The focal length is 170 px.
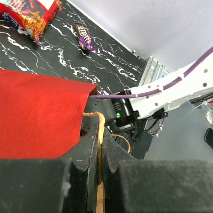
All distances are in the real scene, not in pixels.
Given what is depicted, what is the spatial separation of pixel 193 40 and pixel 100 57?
353 mm

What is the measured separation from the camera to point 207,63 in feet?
0.894

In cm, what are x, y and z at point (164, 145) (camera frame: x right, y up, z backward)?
(21.7, -14.6, -65.2)

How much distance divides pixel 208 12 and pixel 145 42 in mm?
239

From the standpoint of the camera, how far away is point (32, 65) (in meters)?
0.502

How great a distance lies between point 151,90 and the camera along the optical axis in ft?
1.051

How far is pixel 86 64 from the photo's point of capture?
1.960 ft

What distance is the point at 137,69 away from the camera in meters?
0.717

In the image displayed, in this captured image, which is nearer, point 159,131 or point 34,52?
point 34,52

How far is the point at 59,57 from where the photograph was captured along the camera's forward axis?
0.553m

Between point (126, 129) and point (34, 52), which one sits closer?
point (126, 129)

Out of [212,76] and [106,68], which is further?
[106,68]

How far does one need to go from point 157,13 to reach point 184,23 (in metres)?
0.102

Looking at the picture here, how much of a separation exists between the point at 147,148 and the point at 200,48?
42.7 centimetres

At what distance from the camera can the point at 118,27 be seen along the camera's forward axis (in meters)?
0.709

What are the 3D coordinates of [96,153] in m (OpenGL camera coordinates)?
(-0.005, -0.024, -0.088)

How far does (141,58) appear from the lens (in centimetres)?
76.9

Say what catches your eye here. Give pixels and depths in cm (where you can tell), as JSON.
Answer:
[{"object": "small dark bar", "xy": [84, 36], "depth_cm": 59.9}, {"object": "cord handle", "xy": [101, 122]}]
